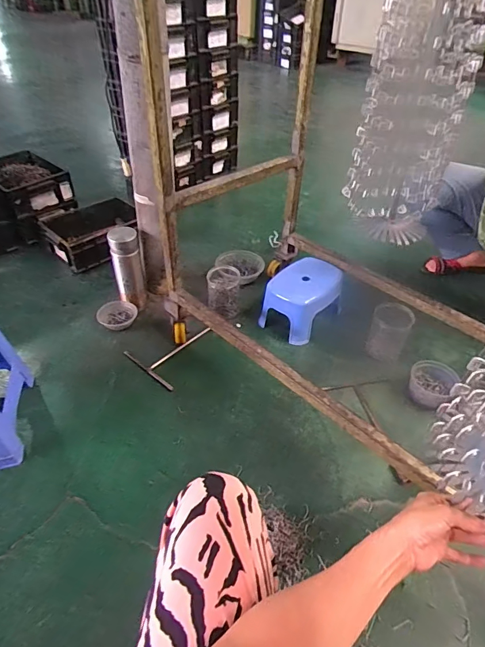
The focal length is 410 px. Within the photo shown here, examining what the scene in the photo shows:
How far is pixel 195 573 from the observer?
0.423 m

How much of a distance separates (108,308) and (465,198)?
1157 mm

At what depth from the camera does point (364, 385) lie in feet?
3.545

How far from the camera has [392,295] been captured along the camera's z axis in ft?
3.776

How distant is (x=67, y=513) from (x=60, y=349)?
1.648ft

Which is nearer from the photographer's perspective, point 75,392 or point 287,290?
point 75,392

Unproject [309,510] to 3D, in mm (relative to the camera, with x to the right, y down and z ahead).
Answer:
(136, 381, 838)

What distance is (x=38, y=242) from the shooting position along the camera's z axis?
1690mm

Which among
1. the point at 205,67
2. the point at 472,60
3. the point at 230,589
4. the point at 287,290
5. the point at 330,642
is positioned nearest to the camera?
the point at 330,642

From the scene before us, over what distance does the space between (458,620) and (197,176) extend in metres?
2.064

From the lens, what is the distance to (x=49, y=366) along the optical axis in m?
1.139

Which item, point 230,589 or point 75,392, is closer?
point 230,589

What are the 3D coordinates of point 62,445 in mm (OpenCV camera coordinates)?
(-401, 273, 919)

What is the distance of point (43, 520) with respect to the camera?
798mm

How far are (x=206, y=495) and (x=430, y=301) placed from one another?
895 mm

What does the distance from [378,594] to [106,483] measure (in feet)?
2.021

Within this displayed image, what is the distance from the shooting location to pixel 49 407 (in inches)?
39.81

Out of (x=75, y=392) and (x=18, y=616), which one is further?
(x=75, y=392)

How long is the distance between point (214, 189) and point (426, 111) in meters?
0.511

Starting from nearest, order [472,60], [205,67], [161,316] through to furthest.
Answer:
1. [472,60]
2. [161,316]
3. [205,67]

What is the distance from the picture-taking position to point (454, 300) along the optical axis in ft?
5.156

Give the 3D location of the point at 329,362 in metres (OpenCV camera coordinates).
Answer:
(0.245, 0.110, 1.165)

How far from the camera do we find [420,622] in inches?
27.72
